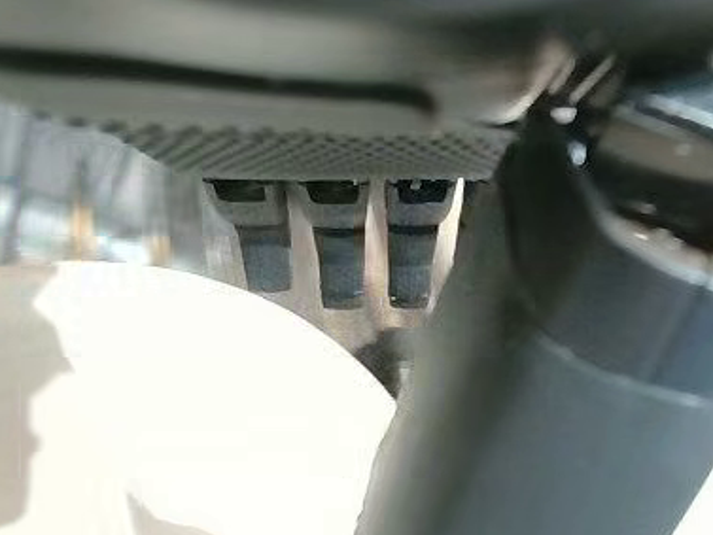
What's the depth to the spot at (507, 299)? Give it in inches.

about 2.0 in

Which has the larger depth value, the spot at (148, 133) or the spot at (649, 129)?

the spot at (148, 133)

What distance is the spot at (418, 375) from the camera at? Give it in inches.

about 2.5 in

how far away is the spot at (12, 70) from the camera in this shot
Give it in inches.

about 2.2 in

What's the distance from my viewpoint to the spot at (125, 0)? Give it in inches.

about 1.9 in

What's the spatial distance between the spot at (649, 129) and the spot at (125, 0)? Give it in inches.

about 1.7 in

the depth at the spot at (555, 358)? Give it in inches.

about 1.9 in

